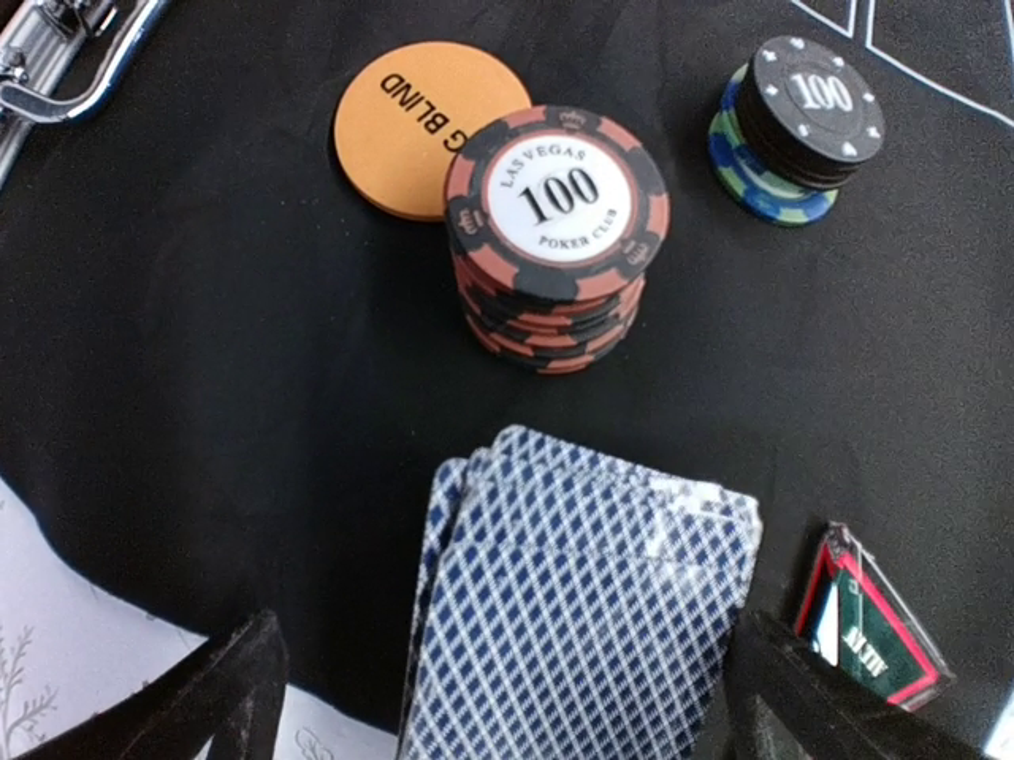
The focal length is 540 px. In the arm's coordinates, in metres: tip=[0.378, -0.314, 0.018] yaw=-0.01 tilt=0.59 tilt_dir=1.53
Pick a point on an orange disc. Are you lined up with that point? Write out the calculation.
Orange disc: pixel (414, 106)
Spot straight below the gripper: (504, 646)
Error right in the image ≈ -0.021 m
Error up in the image ≈ 0.119 m
Image right, in the arm's axes = (cos(yaw), sin(yaw)) = (cos(-0.01), sin(-0.01)) = (1.000, -0.010)
Image up, in the arm's axes = (-sin(yaw), cos(yaw)) = (0.010, 1.000)
Move = error right × image right + error up × image up = -0.021 × (1.000, -0.010) + 0.119 × (0.010, 1.000) = (-0.020, 0.119) m
New position = tip + move = (0.378, -0.314) + (-0.020, 0.119) = (0.358, -0.195) m
Distance to move = √((-0.020)² + 0.119²) = 0.121 m
Lined up (within 0.02 m)? 0.121 ≥ 0.02, so no
